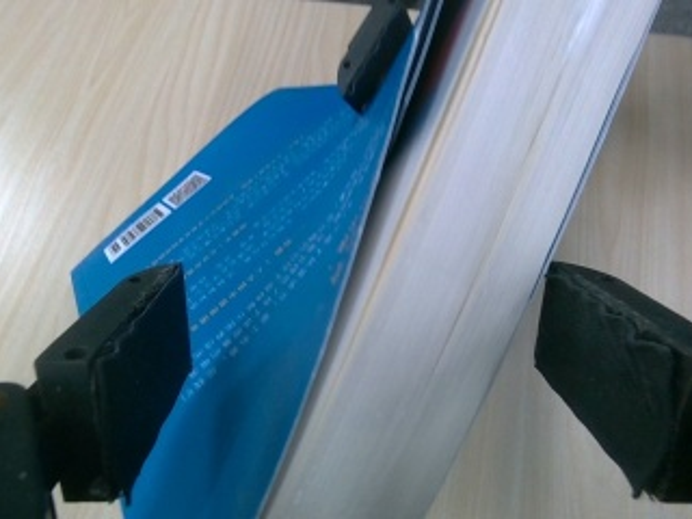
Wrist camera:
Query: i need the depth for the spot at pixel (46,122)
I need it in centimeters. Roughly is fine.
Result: 32 cm
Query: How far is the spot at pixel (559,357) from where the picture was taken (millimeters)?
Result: 92 mm
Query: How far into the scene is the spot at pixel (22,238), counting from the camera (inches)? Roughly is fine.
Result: 11 in
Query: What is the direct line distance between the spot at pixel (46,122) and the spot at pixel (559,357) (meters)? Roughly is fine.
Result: 0.36 m
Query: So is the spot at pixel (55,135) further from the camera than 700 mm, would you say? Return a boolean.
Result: false
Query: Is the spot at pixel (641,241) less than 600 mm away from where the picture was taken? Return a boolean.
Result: true
